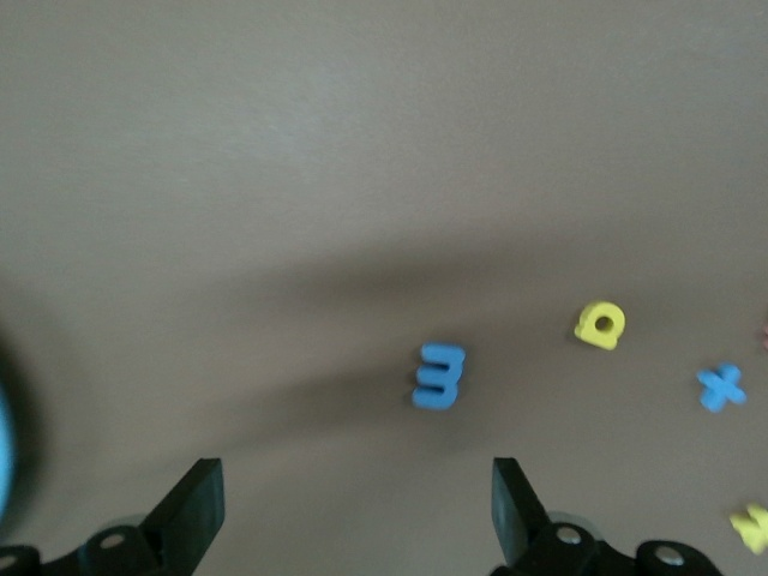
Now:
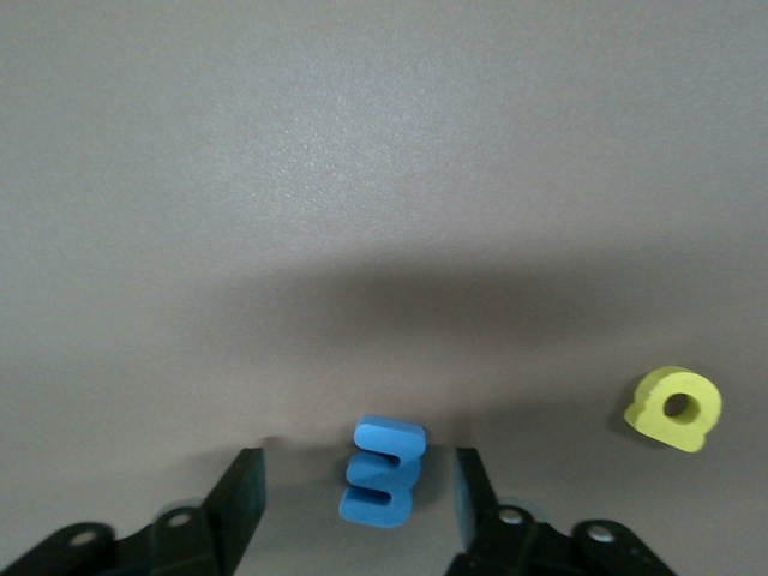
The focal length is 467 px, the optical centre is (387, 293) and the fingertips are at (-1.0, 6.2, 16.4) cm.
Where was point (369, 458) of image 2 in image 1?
[430, 368]
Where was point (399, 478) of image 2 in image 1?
[449, 377]
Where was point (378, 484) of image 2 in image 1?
[436, 383]
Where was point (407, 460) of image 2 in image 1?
[453, 366]
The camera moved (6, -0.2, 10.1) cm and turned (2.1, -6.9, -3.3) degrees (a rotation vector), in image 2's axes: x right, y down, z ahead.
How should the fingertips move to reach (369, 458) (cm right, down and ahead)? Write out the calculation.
In image 1: (430, 368)
Lens distortion: small
Without the rotation = (430, 368) rotated by (-2.1, 6.9, 3.3) degrees = (483, 391)
Shift in x = 483 - 369 = 114 px
Pixels from centre = 483 - 387 = 96 px
Depth = (focal length * move right - pixels from centre * move ahead) / shift = (467 * 6 - 96 * 10.1) / 114 = (2802 - 969.6) / 114 = 1832.4 / 114 = 16.1 cm
Right of the camera = (x - centre x) * depth / focal length = (369 - 387) * 16.1 / 467 = -0.6 cm
Down from the camera = (y - centre y) * depth / focal length = (458 - 293) * 16.1 / 467 = 5.7 cm
From the fingertips = (right, down, depth) - fingertips = (-0.6, 5.7, 16.1) - (-1.0, 6.2, 16.4) = (0.4, -0.5, -0.3) cm
Would the fingertips close on that exact spot? yes
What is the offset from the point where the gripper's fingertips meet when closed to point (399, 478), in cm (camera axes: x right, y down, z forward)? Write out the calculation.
In image 1: (449, 377)
Lens distortion: small
Without the rotation = (449, 377) rotated by (-2.1, 6.9, 3.3) degrees = (502, 402)
Shift in x = 502 - 399 = 103 px
Pixels from centre = 502 - 387 = 115 px
Depth = (focal length * move right - pixels from centre * move ahead) / shift = (467 * 6 - 115 * 10.1) / 103 = (2802 - 1161.5) / 103 = 1640.5 / 103 = 15.9 cm
Right of the camera = (x - centre x) * depth / focal length = (399 - 387) * 15.9 / 467 = 0.4 cm
Down from the camera = (y - centre y) * depth / focal length = (478 - 293) * 15.9 / 467 = 6.3 cm
From the fingertips = (right, down, depth) - fingertips = (0.4, 6.3, 15.9) - (-1.0, 6.2, 16.4) = (1.4, 0.1, -0.5) cm
Would the fingertips close on that exact spot? yes
